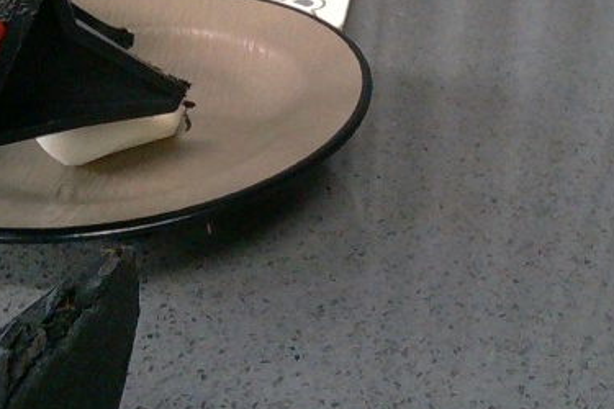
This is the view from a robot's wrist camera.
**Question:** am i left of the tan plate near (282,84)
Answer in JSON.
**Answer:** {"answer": false}

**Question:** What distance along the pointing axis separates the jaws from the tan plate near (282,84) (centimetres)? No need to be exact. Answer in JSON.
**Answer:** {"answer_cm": 22}

